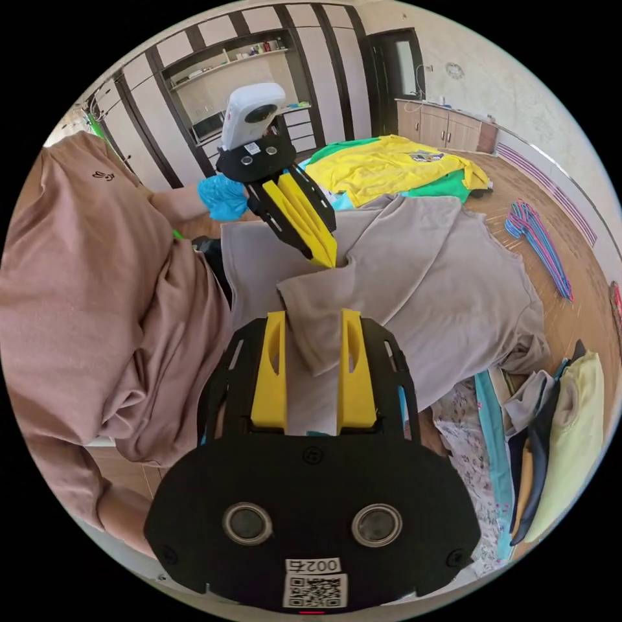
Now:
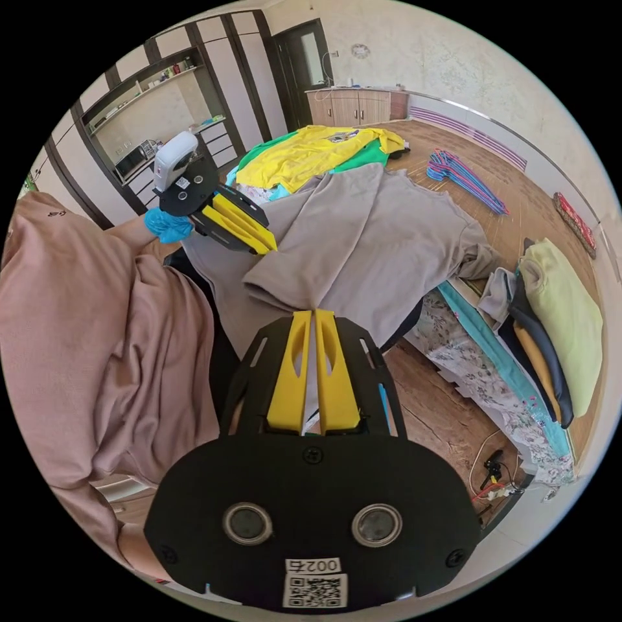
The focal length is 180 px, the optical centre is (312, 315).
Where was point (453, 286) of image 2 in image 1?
[490, 376]
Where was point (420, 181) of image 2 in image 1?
[497, 232]
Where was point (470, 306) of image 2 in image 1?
[496, 402]
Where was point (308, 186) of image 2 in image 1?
[375, 204]
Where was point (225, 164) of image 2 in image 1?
[302, 152]
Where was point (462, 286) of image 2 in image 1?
[499, 378]
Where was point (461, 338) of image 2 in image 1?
[473, 425]
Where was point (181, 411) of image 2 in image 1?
[166, 417]
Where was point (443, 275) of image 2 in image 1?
[487, 363]
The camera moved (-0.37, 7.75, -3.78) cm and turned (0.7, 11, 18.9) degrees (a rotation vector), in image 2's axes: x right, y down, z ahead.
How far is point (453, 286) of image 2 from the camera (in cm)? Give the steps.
Same point in image 1: (490, 376)
Lens distortion: too large to triangulate
Depth: about 34.0 cm
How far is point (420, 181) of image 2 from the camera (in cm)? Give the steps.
Same point in image 1: (497, 232)
Lens distortion: too large to triangulate
Depth: about 51.4 cm
